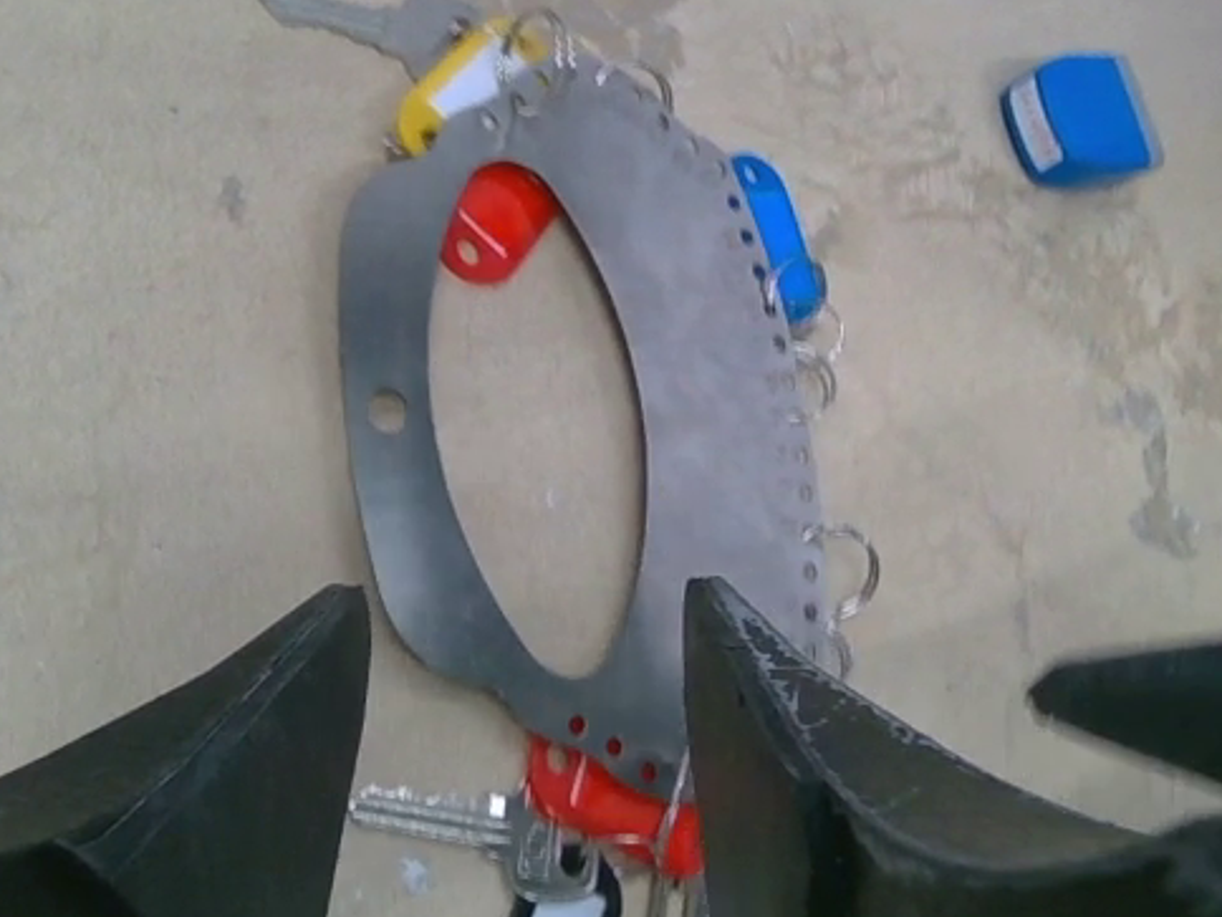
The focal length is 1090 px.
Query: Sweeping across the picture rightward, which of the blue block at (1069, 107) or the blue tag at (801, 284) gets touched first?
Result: the blue tag
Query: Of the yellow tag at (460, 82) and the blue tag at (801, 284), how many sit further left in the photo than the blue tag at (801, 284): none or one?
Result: one
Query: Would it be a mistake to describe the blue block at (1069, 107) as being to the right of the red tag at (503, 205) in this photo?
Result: no
